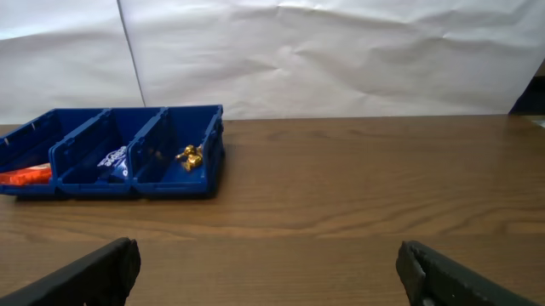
The depth of the surface at 453,100 is 60.2 centimeters.
Comparing how far the gold candy @ 189,157 and the surface at 95,288 are from the camera, the farther is the gold candy @ 189,157.
Measured from the camera, the tray @ 214,137 is 40.5 centimeters away.
The distance between the camera and the white backdrop @ 324,51 comes out to 54.9 centimeters.
In this photo, of the surface at 346,195 and the surface at 358,19, the one closer to the camera is the surface at 346,195.
